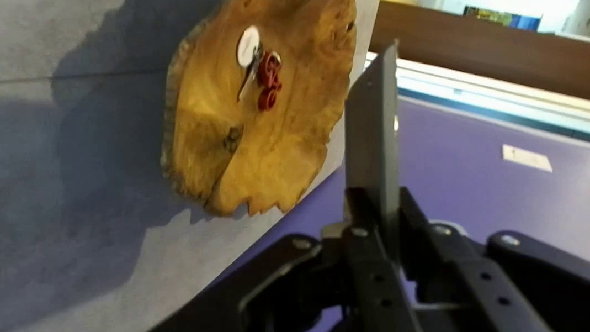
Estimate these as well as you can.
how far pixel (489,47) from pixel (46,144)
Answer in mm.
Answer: 3019 millimetres
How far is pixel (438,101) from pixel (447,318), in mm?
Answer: 2825 millimetres
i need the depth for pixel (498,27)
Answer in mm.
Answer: 2703 millimetres
